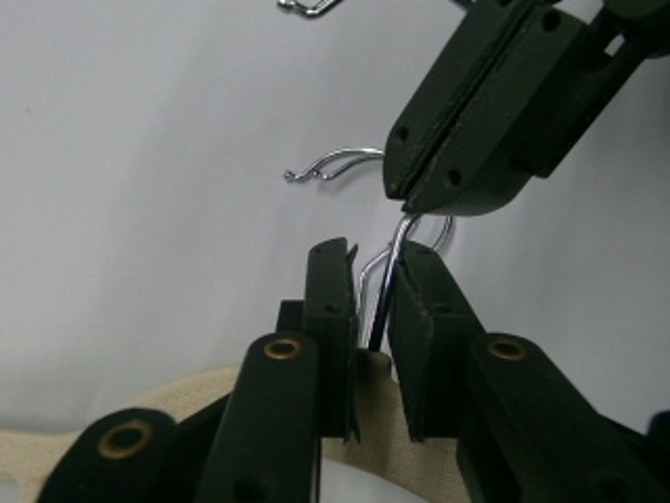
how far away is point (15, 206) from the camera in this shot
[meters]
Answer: 0.190 m
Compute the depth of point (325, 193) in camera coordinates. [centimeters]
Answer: 16.9 cm
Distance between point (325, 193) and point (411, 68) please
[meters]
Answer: 0.065 m
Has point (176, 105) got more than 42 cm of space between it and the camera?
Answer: nope
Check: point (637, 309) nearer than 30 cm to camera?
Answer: yep
